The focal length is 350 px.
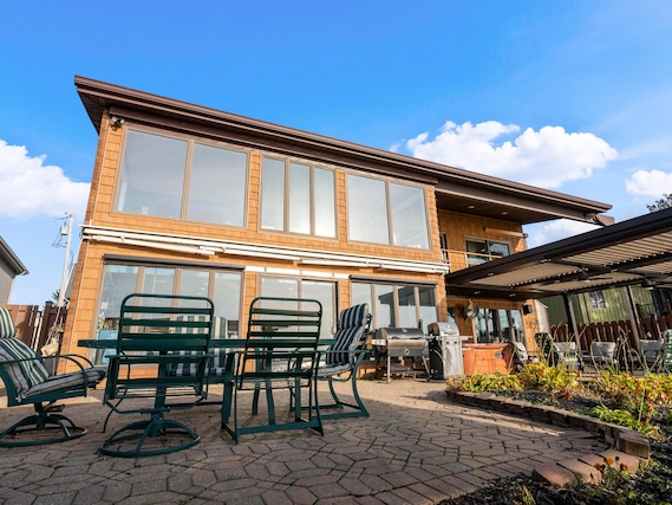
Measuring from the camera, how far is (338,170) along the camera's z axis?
373 inches

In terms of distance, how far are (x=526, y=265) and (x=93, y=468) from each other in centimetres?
889

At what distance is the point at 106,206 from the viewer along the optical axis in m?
6.87

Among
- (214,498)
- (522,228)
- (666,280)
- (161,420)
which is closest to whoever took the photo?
(214,498)

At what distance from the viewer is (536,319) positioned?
1277 cm

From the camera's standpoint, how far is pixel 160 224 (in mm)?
7236

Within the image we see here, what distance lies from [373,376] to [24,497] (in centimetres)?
705

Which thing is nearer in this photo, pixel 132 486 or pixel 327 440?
pixel 132 486

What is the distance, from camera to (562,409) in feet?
11.0

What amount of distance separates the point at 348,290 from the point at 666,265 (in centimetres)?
826

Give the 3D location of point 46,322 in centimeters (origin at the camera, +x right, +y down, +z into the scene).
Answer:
(-729, 175, 857)

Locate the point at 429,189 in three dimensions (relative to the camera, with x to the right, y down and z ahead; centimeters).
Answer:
(283, -191, 1057)

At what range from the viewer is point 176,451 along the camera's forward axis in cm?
238

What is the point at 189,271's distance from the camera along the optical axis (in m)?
7.23

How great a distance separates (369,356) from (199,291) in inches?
161

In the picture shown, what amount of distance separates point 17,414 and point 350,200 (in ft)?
24.9

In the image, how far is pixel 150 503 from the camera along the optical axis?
63.2 inches

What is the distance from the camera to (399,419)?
3.48 meters

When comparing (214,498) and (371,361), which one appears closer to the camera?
(214,498)

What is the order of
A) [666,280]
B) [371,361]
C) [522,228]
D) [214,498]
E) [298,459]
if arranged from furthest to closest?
[522,228], [666,280], [371,361], [298,459], [214,498]

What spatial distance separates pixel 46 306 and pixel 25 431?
24.5 feet

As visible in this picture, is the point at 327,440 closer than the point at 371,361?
Yes

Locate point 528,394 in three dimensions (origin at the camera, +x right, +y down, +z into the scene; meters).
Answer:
(2.37, 1.74, 4.31)
